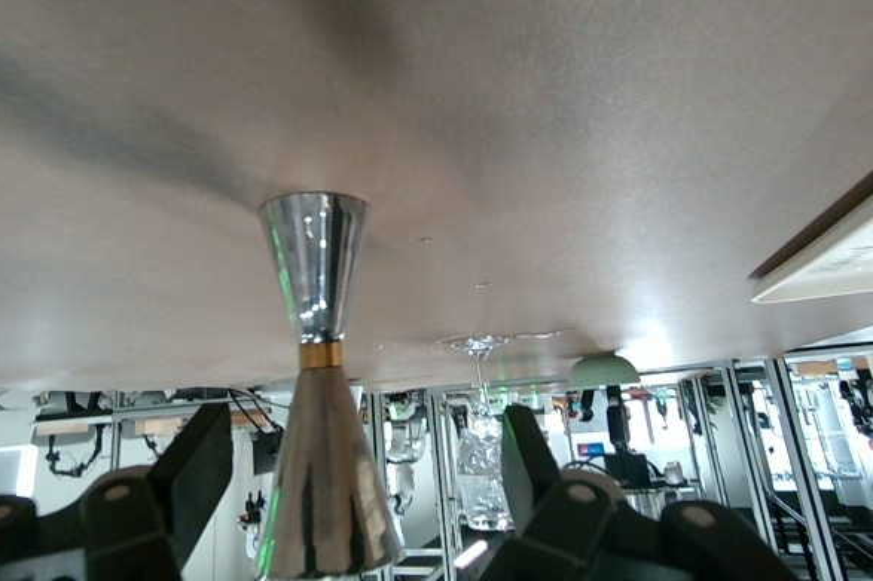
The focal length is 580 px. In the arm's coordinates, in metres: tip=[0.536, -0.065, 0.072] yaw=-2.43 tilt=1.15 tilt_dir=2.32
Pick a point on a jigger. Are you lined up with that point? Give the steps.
Jigger: pixel (310, 271)
Spot straight below the gripper: (347, 186)
Gap right in the image ≈ -0.016 m
Gap up in the image ≈ -0.018 m
Image right, in the arm's axes = (cos(yaw), sin(yaw)) = (cos(-2.43), sin(-2.43)) = (-0.757, -0.653)
Image up, in the arm's axes = (-sin(yaw), cos(yaw)) = (0.653, -0.757)
Move = gap right · image right + gap up · image up = -0.016 · (-0.757, -0.653) + (-0.018) · (0.653, -0.757) = (0.000, 0.024) m
New position = tip + move = (0.536, -0.065) + (0.000, 0.024) = (0.536, -0.041) m
Distance to move = √(0.000² + 0.024²) = 0.024 m
Lined up (within 0.02 m)? 0.024 ≥ 0.02, so no
